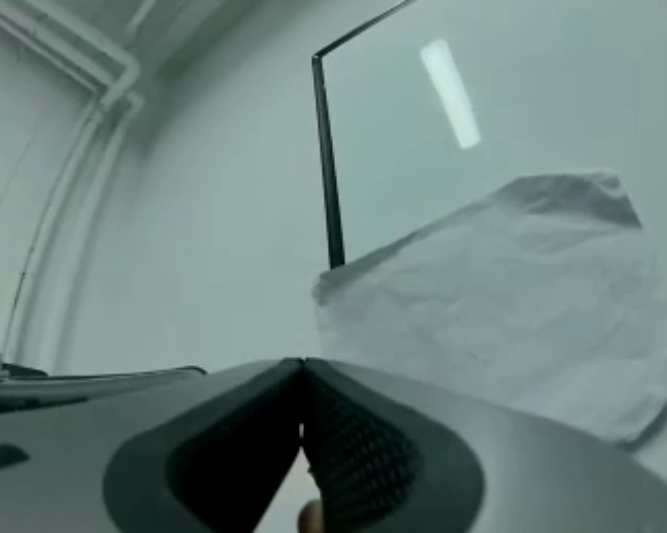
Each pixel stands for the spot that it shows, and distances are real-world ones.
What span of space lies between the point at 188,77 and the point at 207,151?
1252 mm

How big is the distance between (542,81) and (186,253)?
3.906 ft

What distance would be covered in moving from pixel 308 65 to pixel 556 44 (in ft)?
3.488

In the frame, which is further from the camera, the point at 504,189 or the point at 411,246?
the point at 411,246

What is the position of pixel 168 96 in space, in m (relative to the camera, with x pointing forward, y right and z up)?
(2.127, -1.391, 1.409)

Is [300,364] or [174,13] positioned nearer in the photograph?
[300,364]

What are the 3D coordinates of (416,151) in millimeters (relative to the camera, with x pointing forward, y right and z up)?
(333, 96, 128)

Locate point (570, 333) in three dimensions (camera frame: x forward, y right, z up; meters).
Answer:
(0.206, 0.175, -0.055)

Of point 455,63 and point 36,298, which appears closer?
point 455,63

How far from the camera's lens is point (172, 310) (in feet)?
3.522

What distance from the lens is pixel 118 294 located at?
139.6 cm

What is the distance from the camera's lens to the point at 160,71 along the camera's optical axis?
6.939 feet

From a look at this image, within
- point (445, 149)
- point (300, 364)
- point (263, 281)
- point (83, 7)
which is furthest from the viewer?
point (83, 7)

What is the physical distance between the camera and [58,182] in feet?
4.213

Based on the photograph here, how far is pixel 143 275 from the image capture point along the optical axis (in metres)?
1.293

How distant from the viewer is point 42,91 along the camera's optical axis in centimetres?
121.4

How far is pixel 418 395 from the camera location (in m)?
0.084

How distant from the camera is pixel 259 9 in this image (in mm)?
1681

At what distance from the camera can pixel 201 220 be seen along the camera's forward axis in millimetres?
1154

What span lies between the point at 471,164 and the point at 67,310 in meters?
1.811

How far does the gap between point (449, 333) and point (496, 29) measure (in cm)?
37.0

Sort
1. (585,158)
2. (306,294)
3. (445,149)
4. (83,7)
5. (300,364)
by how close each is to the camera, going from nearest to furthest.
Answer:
(300,364) → (585,158) → (445,149) → (306,294) → (83,7)

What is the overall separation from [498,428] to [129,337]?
149.2 centimetres
